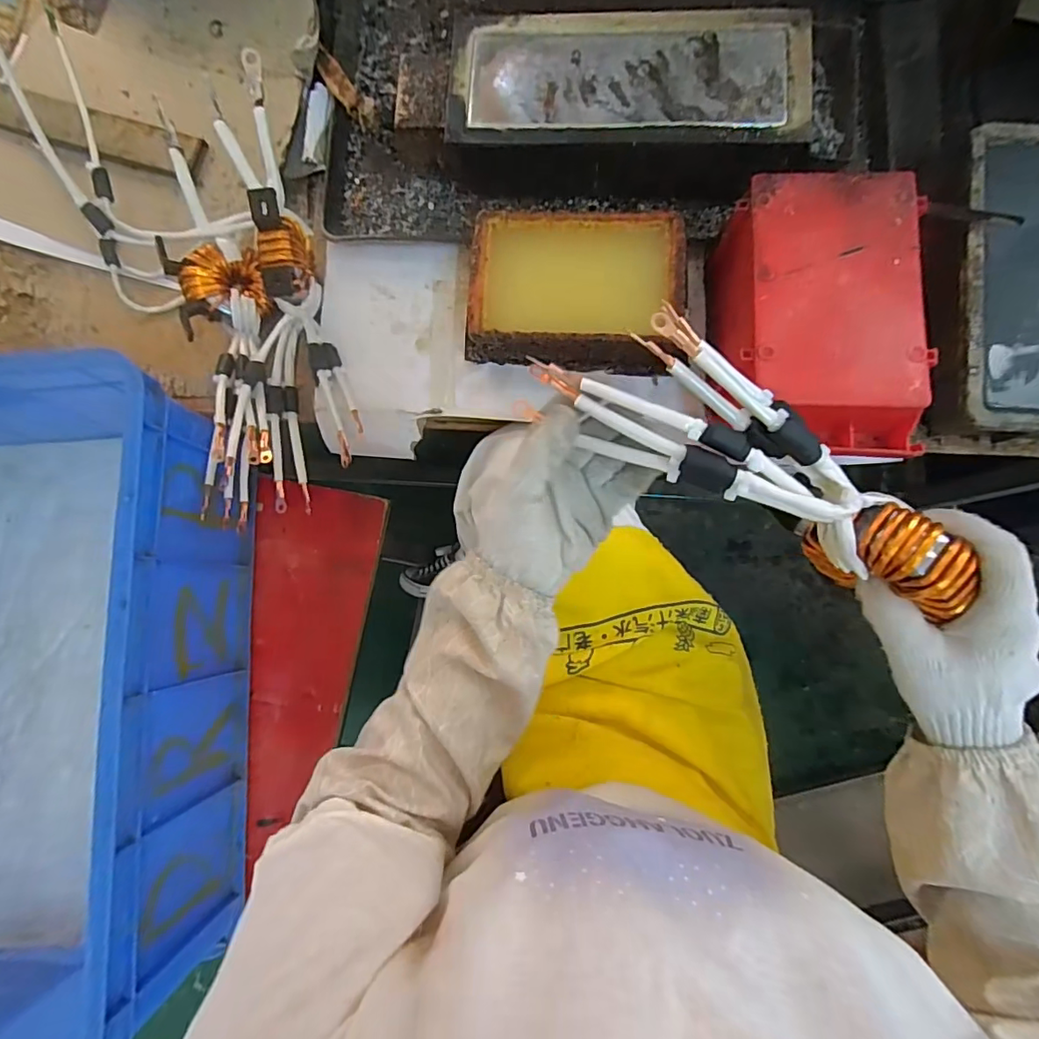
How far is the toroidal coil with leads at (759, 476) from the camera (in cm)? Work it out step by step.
Edges: (630, 336), (972, 608)
Physical size ≈ 26.3 cm
Apparent size = √((972 - 630)² + (608 - 336)²) = 437 px
Focal length ≈ 530 px
Distance = focal length · physical size / apparent size = 530 · 26.3 / 437 = 31.9 cm
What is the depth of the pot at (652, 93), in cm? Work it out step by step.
Edges: (445, 103), (813, 103)
Physical size ≈ 37.5 cm
Apparent size = 813 - 445 = 368 px
Distance = focal length · physical size / apparent size = 530 · 37.5 / 368 = 54.0 cm
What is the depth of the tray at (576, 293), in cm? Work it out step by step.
Edges: (468, 293), (686, 293)
Physical size ≈ 21.8 cm
Apparent size = 686 - 468 = 218 px
Distance = focal length · physical size / apparent size = 530 · 21.8 / 218 = 53.0 cm
